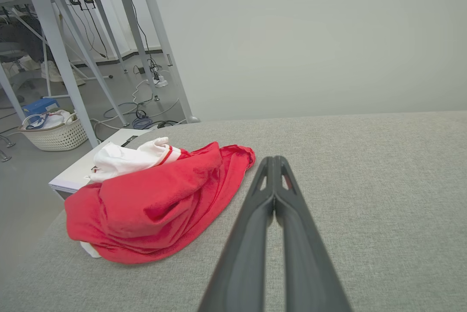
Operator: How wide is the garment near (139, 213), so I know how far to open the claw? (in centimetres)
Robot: The garment near (139, 213): about 9.6 cm.
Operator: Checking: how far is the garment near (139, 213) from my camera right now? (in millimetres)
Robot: That's 182 mm.
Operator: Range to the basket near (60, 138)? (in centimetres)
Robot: I'd estimate 105.2 cm.
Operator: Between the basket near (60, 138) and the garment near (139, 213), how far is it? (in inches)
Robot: I'd say 50.8 in.
